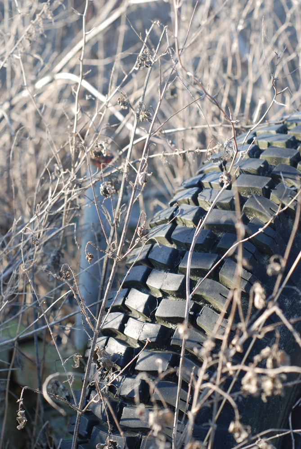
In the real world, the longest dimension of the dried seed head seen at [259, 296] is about two centimetres.
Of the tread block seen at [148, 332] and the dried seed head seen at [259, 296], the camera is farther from the tread block.
